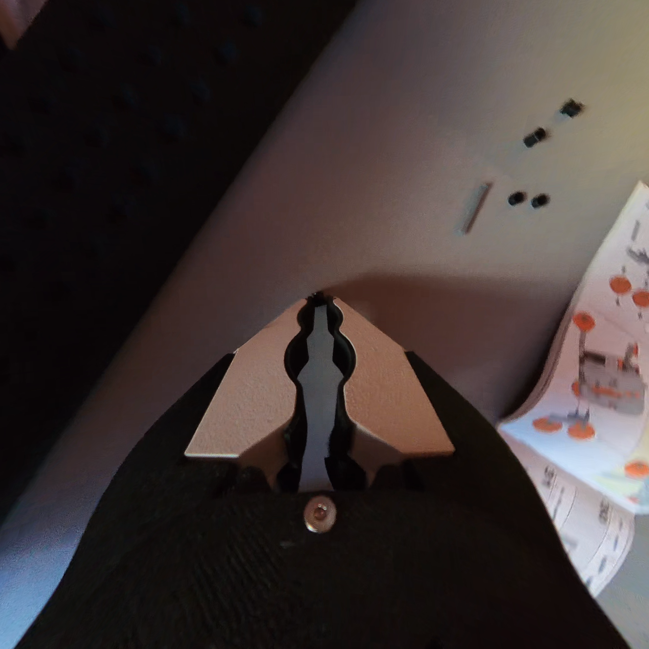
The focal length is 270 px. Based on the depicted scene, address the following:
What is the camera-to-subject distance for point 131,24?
0.389 feet

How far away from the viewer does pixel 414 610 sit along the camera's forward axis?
4.0 cm

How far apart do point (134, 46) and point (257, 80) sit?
2.10 inches

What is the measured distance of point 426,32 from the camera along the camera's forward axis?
154mm

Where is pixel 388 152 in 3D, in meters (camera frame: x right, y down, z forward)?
(0.037, -0.099, 0.156)

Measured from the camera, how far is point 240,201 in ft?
0.485

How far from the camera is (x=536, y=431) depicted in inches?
6.54

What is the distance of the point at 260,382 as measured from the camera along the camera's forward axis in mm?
84

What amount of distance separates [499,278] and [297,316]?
133 mm

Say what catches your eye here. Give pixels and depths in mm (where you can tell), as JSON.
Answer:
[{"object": "black perforated mat", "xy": [106, 140], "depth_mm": 120}, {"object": "grey axle", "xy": [474, 207], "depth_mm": 163}, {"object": "small black pin", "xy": [317, 299]}, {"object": "table", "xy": [386, 140], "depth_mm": 156}, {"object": "open instruction booklet", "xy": [597, 386], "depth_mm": 164}]

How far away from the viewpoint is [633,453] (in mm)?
166

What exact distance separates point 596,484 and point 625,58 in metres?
0.272

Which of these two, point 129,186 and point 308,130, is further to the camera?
point 308,130

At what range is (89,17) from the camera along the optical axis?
117mm

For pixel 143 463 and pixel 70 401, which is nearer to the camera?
pixel 143 463

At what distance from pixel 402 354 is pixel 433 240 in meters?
0.098

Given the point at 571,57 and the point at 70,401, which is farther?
the point at 571,57

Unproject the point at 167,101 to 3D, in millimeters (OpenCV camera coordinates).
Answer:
(-70, -100, 122)
